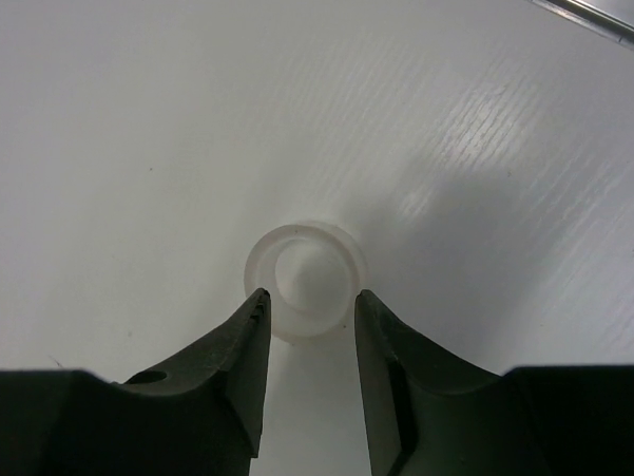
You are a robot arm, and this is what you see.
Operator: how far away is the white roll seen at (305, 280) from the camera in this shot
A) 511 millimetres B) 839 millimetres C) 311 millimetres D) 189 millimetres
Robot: D
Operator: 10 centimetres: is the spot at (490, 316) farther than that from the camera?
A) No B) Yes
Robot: B
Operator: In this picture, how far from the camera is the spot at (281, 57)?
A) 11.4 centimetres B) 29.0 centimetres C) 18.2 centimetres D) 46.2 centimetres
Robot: C
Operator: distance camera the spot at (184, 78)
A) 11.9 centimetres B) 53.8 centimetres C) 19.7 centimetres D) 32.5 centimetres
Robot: C
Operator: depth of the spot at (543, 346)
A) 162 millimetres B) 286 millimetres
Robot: A
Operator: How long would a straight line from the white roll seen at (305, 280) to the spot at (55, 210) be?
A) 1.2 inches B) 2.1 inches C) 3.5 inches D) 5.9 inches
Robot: D
